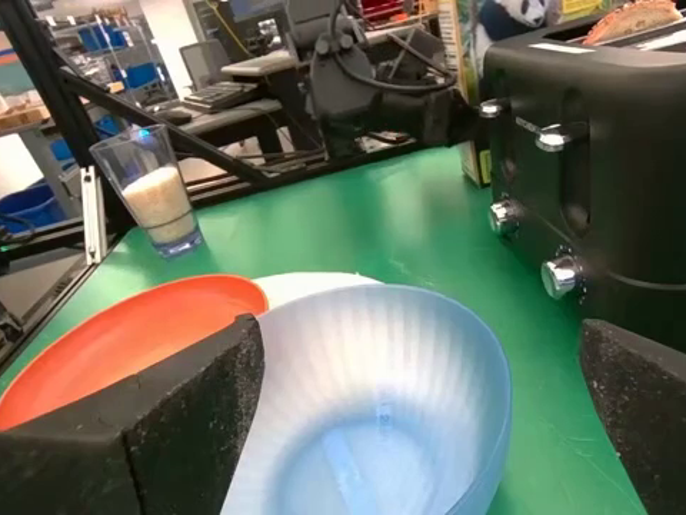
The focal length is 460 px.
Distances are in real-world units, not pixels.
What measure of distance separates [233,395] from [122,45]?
4085 millimetres

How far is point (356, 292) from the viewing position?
280 millimetres

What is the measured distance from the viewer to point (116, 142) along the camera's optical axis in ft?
1.828

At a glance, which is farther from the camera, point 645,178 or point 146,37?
point 146,37

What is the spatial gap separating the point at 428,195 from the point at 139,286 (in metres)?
0.356

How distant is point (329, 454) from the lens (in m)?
0.254

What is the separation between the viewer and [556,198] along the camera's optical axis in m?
0.279

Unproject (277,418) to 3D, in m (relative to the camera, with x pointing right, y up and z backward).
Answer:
(-0.038, -0.095, -0.274)

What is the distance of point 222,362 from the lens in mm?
85

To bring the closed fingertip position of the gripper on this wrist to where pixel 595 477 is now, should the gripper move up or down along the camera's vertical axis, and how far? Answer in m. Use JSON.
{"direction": "down", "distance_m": 0.083}

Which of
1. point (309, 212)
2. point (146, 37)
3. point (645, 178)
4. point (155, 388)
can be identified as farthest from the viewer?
point (146, 37)

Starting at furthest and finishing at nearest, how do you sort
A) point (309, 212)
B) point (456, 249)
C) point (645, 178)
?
point (309, 212) > point (456, 249) > point (645, 178)

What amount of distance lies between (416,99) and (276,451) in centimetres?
34.4

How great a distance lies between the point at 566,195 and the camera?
0.272 metres

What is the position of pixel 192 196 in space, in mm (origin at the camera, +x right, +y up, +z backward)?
(-236, 96, -744)

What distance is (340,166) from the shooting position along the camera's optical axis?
73.2cm

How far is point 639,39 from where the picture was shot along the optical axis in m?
0.309

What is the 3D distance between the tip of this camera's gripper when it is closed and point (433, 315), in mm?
151

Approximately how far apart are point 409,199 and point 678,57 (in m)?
0.375

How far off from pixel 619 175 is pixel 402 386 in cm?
16.3

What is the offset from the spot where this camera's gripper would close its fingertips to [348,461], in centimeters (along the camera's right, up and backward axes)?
(-1.5, -9.1, -13.9)

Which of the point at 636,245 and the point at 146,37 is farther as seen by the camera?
the point at 146,37

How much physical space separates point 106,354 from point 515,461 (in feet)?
1.100

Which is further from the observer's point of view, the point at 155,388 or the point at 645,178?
the point at 645,178

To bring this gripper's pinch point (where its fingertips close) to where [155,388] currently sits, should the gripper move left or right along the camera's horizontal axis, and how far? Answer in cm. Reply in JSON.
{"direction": "left", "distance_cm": 4.7}

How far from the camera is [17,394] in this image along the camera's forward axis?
34.8 cm

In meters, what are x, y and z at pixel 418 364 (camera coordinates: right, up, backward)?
(0.044, -0.062, -0.265)
